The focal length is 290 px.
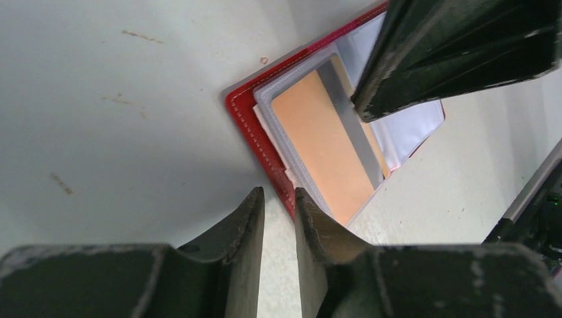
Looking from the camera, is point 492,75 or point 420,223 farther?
point 420,223

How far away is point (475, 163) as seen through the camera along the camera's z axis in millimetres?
271

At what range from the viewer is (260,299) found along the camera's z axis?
0.159m

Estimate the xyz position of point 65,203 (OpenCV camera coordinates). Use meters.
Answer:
(-0.083, 0.017, 0.110)

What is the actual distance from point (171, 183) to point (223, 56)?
6.5 centimetres

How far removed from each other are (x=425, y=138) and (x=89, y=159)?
0.680ft

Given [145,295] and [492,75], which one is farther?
[492,75]

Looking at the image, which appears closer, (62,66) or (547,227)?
(62,66)

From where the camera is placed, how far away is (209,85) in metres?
0.135

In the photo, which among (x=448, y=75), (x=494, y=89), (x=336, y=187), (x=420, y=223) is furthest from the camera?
(x=494, y=89)

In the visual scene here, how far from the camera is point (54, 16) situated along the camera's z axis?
105 millimetres

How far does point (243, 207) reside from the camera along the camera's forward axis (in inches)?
4.47

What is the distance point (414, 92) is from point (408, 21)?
36 mm

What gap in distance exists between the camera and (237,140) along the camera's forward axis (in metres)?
0.145

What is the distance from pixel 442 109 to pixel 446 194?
77mm

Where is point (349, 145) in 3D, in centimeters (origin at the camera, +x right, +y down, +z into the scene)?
(4.0, -0.8, 16.8)

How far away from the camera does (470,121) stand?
26.1 cm

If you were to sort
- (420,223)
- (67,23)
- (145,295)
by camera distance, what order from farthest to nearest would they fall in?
(420,223) → (67,23) → (145,295)

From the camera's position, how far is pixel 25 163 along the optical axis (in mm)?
103

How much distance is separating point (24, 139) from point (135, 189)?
41 mm

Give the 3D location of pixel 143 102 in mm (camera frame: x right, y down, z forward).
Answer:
(-59, -24, 122)

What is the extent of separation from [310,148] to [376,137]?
53 mm

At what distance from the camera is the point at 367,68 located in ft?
0.471
